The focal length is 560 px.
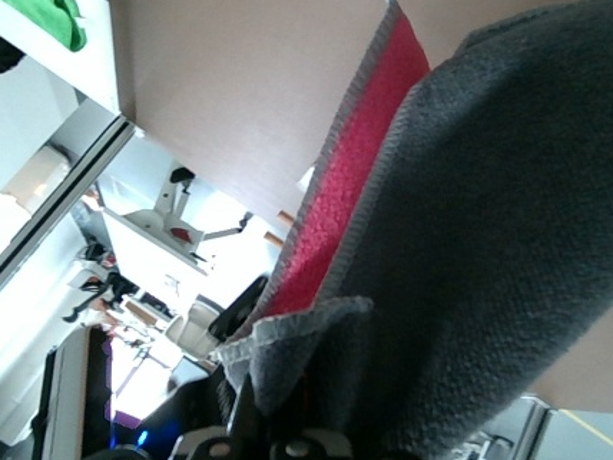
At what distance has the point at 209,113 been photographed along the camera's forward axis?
968 mm

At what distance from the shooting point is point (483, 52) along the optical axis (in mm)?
156

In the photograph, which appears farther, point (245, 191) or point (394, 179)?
point (245, 191)

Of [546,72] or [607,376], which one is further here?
[607,376]

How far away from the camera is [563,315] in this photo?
142 mm

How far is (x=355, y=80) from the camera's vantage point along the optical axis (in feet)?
0.54

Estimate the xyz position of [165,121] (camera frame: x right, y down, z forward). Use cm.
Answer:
(-28.3, -21.9, 110.4)

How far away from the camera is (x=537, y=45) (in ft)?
0.50

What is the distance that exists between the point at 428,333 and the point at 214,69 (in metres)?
0.76

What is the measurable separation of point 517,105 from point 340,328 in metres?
0.08

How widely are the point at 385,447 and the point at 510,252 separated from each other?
0.197ft

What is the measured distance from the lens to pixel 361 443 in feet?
0.46

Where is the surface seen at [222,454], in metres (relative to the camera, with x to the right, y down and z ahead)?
(-0.017, 0.047, 0.117)

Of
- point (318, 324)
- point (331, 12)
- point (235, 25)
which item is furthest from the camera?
point (235, 25)

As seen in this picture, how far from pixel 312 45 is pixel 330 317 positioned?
1.887ft

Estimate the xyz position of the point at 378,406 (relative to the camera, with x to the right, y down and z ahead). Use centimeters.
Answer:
(1.8, 4.5, 14.2)

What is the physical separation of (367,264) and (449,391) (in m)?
0.04

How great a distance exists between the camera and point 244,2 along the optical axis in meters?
0.66

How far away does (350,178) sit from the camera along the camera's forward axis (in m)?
0.16

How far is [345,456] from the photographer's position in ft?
0.41

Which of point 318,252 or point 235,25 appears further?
point 235,25

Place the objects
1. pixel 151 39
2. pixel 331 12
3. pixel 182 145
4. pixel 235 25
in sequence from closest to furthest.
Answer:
1. pixel 331 12
2. pixel 235 25
3. pixel 151 39
4. pixel 182 145

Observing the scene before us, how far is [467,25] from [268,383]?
0.47 m
